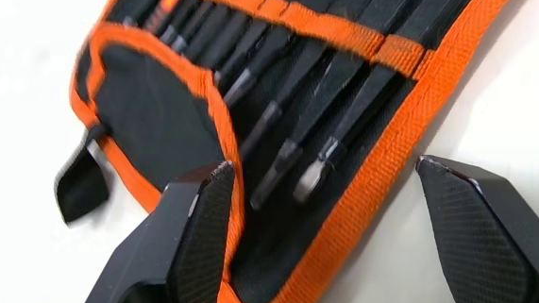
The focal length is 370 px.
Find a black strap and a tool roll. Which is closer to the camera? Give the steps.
Black strap: pixel (82, 191), depth ≈ 16.9 cm
Tool roll: pixel (294, 51), depth ≈ 13.1 cm
Compare the depths: 13.1 < 16.9
Closer: tool roll
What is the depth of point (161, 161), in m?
0.165
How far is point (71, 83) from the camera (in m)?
0.224
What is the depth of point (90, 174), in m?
0.171
